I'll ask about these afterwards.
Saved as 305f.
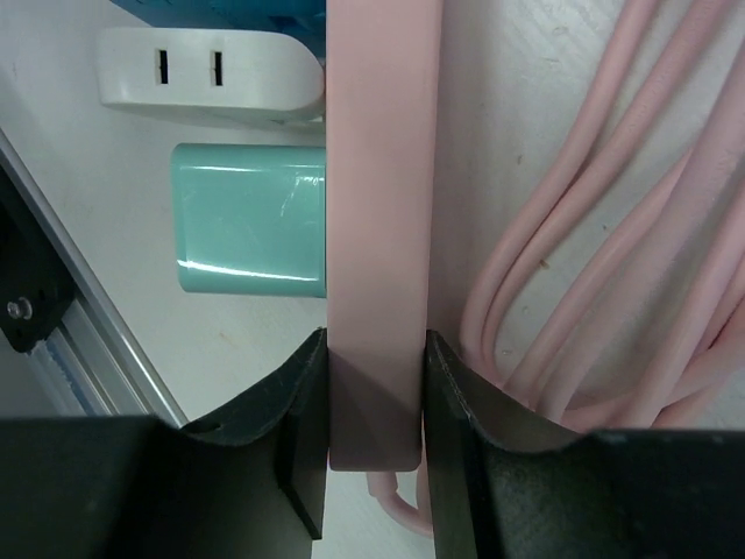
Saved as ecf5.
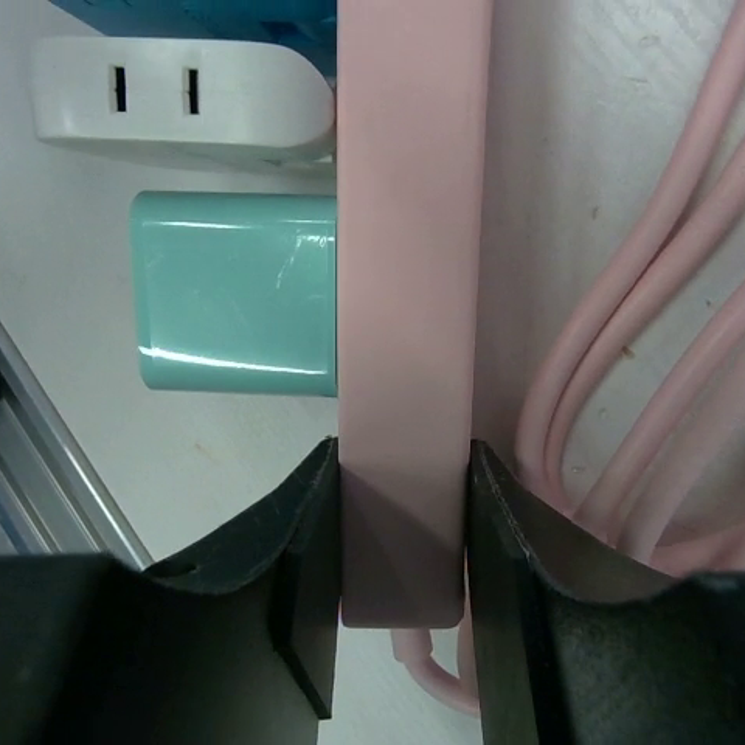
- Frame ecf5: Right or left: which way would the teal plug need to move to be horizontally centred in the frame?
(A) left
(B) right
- (B) right
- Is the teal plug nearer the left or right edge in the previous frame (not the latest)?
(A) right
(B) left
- (B) left
